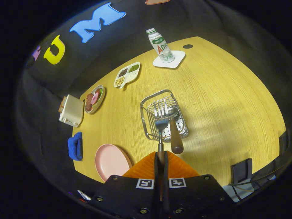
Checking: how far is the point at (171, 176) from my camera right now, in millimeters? About 72mm from the camera.
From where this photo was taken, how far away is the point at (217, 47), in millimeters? Maybe 288mm.
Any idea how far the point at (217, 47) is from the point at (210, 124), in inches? Best guess: 16.9in.
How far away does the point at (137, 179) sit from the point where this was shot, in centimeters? 6.4cm.
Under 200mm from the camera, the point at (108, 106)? nope
